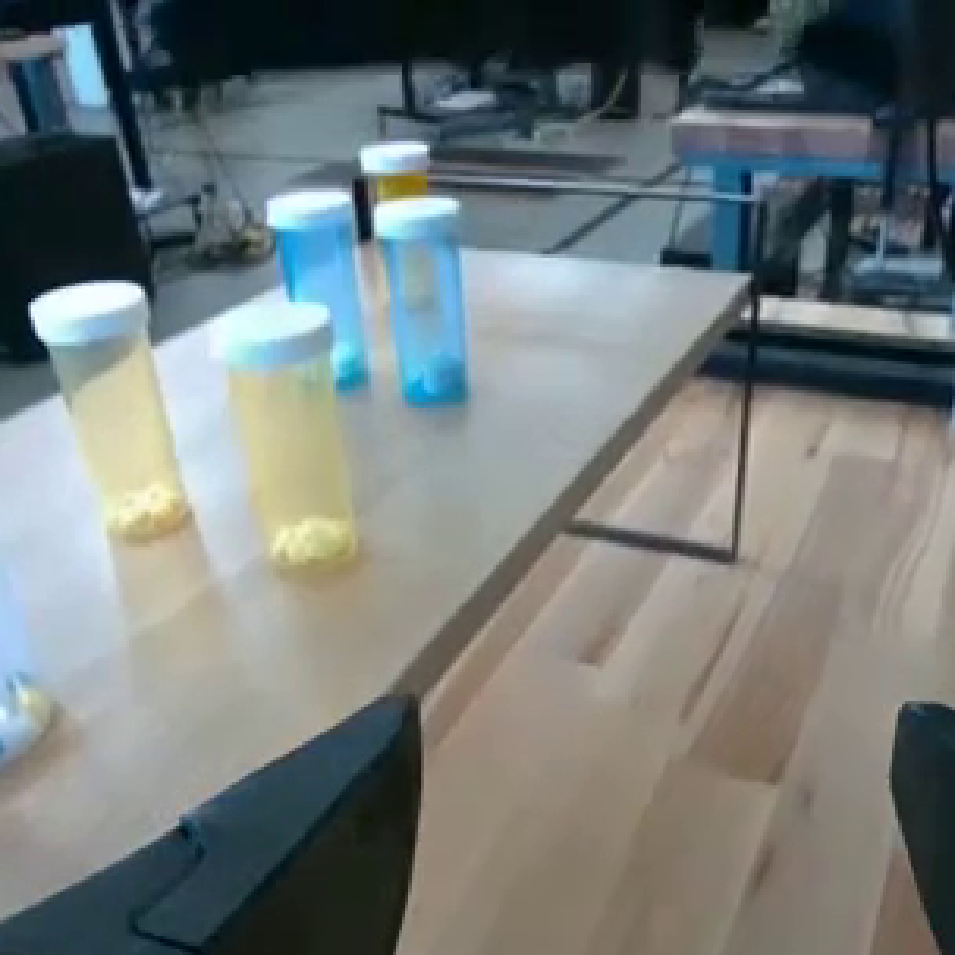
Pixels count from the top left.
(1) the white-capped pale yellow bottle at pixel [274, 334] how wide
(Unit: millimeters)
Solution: About 24 millimeters across.
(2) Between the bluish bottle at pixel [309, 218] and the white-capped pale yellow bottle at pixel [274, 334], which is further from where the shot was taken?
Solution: Probably the bluish bottle.
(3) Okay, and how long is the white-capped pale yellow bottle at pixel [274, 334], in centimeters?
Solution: It's 6.5 centimeters long.
